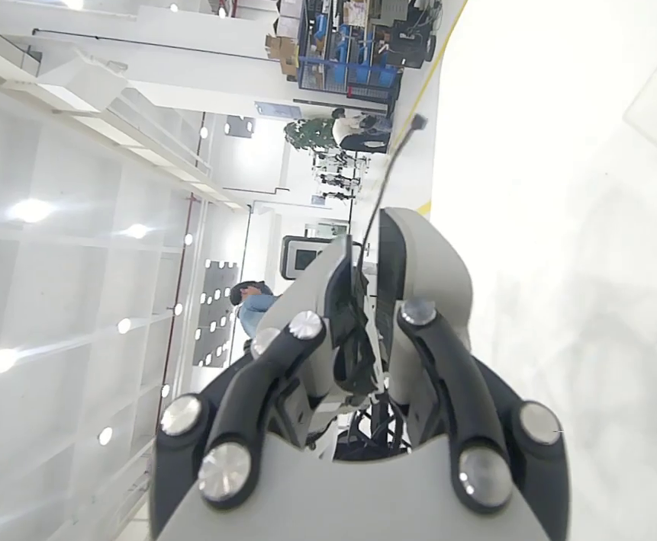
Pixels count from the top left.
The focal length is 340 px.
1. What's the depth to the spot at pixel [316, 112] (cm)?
503.4 centimetres.
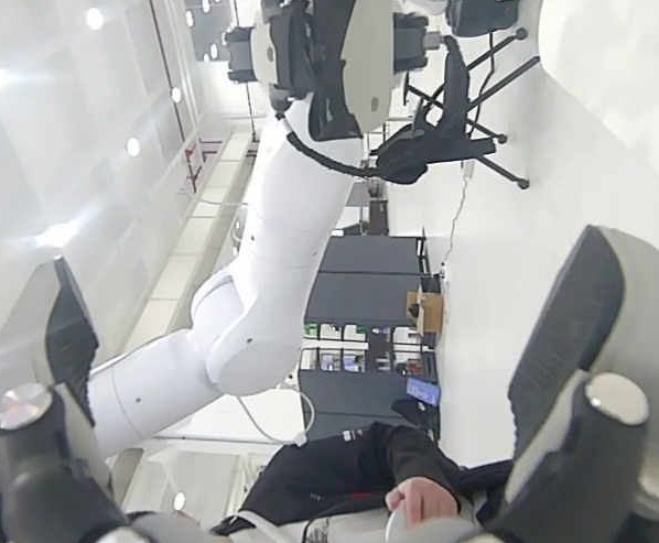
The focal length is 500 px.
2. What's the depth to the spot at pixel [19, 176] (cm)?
421.7 centimetres.
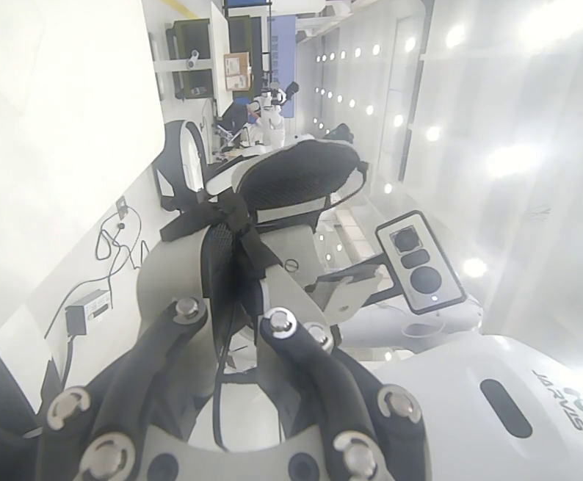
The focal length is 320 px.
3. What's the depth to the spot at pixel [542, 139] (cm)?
437.8 centimetres.
